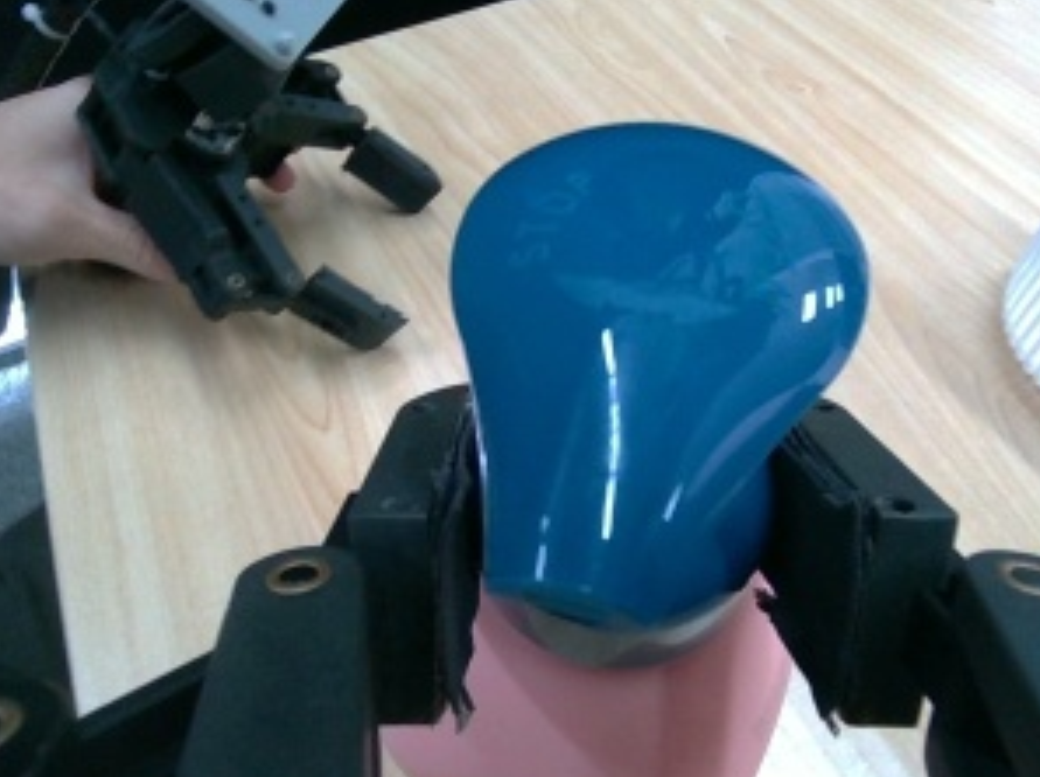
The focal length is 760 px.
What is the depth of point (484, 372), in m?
0.078
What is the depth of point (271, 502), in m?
0.271
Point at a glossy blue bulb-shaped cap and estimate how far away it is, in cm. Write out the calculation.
Pixel: (660, 253)
Edges: (528, 608), (718, 134)
Span in the image = √((718 − 528)² + (608 − 134)²) = 511 px
Real span ≈ 5.4 cm
Depth = focal length × real span ÷ span in the image = 760 × 5.4 ÷ 511 = 8.0 cm
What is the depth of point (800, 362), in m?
0.076
